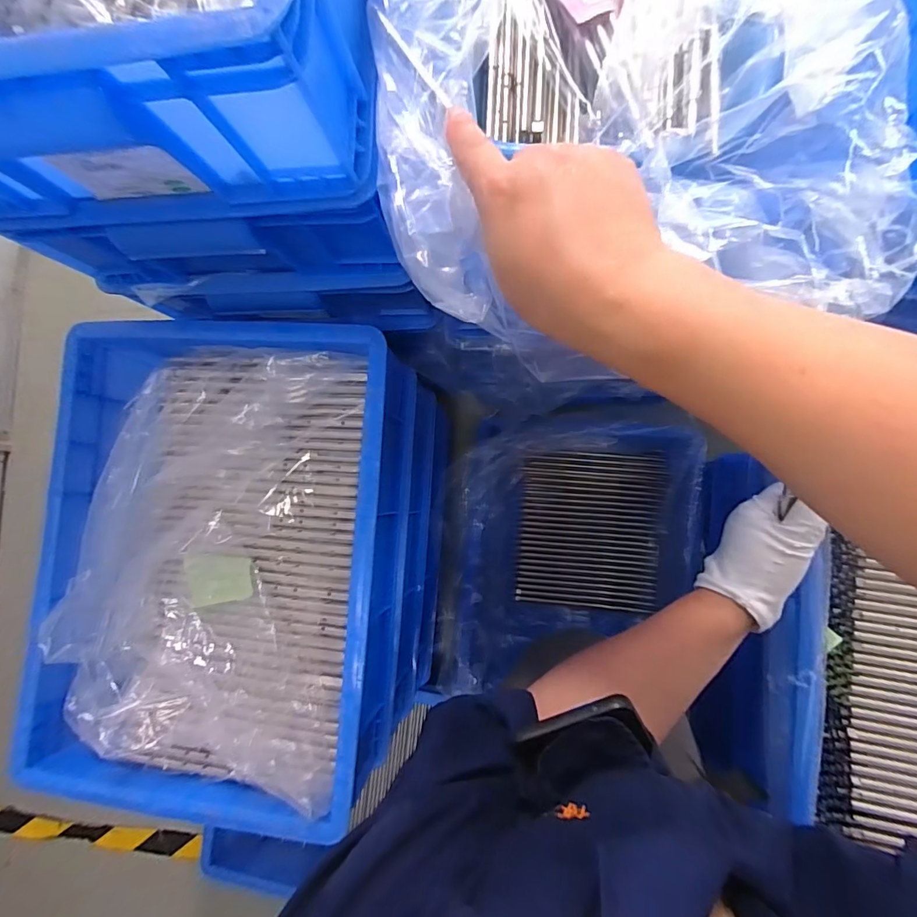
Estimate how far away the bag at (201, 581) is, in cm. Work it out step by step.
Edge pixels: (215, 348), (180, 774)
Real size ≈ 36.0 cm
Apparent size = √((215 − 180)² + (774 − 348)²) = 427 px
Focal length ≈ 460 px
Depth = focal length × real size / apparent size = 460 × 36.0 / 427 = 38.8 cm
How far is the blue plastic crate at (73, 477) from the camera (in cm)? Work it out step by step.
Edge pixels: (227, 321), (227, 829)
Real size ≈ 46.4 cm
Apparent size = 829 − 321 = 508 px
Depth = focal length × real size / apparent size = 460 × 46.4 / 508 = 42.0 cm
